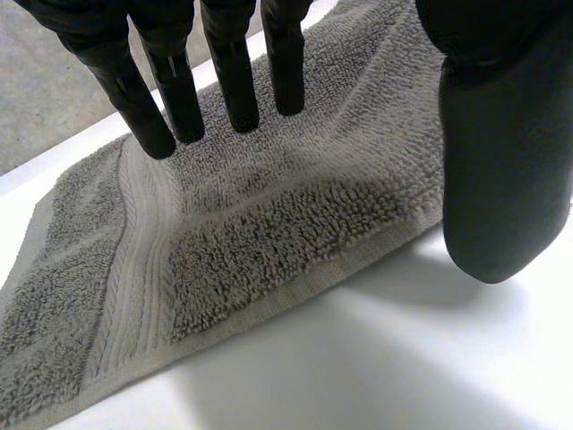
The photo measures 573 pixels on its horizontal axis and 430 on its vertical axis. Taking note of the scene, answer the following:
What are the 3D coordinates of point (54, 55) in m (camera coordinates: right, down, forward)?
(-0.354, -0.248, 0.529)

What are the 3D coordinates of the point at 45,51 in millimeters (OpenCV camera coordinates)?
(-363, -249, 521)

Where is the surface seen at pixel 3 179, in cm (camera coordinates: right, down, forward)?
(-41.5, -5.6, 50.8)

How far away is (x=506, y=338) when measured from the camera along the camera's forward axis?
12.7cm

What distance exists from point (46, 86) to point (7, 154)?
119 millimetres

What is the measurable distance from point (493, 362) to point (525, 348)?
12mm

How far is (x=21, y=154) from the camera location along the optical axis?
21.14 inches

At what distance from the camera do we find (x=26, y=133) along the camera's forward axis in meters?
0.53

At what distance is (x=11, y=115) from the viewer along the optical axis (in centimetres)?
51.7

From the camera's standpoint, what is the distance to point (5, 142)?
1.713 feet

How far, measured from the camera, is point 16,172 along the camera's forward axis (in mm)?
515

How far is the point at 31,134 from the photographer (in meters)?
0.54

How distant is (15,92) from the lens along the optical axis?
51.3 centimetres

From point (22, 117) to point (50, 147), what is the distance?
5.4 centimetres

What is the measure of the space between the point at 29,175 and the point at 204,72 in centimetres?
31.3

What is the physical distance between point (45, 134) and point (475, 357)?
0.64 m

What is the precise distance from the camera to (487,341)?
0.13 m
